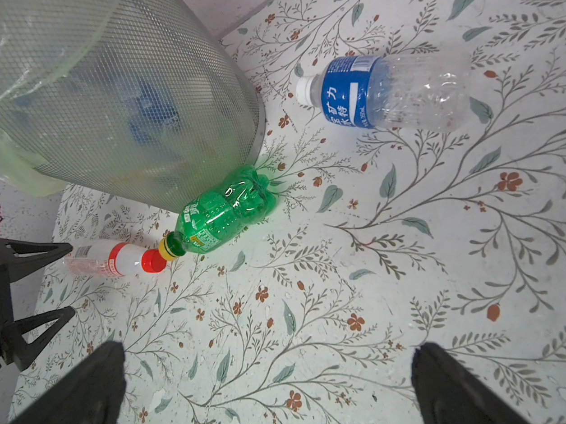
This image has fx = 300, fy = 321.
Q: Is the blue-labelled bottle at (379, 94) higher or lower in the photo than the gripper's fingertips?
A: higher
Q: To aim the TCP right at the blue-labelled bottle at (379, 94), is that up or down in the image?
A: up
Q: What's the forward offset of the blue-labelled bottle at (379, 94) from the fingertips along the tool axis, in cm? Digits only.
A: 20.9
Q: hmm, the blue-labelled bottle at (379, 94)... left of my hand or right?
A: right
